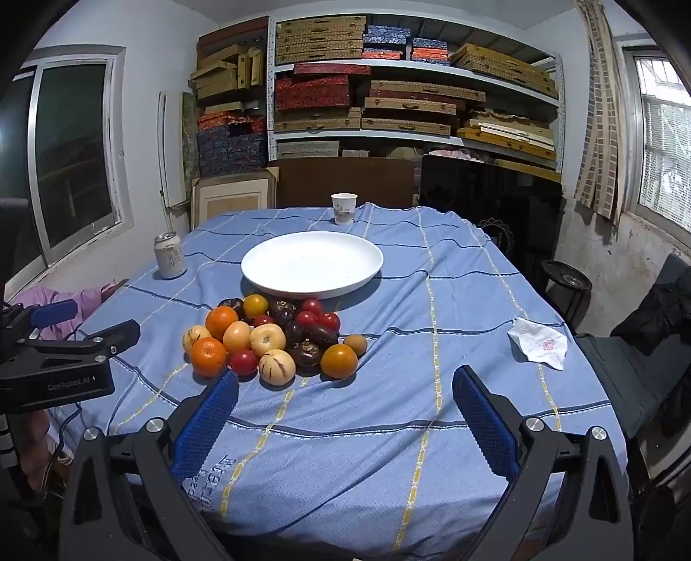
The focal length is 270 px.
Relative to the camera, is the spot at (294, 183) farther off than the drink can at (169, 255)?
Yes.
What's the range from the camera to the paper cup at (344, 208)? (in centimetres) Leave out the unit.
71
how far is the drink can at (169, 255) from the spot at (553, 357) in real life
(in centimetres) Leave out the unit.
69
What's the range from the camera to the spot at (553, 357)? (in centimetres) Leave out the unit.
27
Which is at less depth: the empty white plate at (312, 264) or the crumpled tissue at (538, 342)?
crumpled tissue
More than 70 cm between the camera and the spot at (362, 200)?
Yes.
